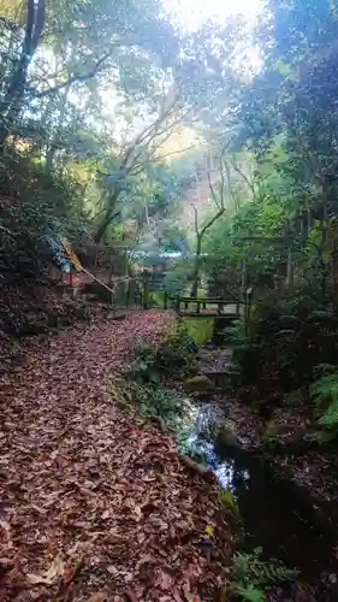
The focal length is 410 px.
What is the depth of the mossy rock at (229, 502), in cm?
461.1
